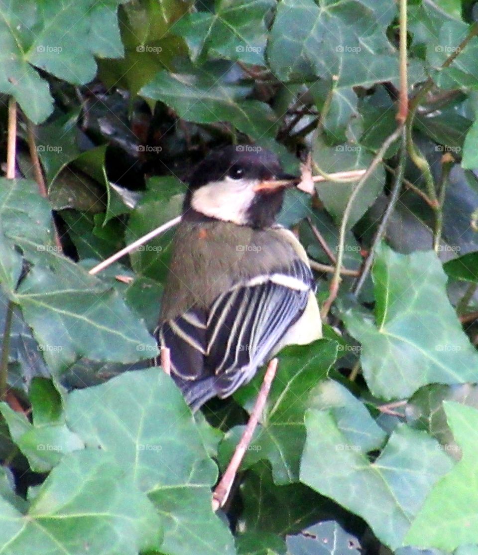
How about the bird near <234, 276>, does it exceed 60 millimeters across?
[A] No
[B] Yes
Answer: A
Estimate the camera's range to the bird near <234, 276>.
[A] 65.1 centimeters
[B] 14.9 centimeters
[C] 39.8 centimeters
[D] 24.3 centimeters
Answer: C
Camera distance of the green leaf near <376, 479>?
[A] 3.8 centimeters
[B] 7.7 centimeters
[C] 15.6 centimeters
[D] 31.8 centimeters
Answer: D
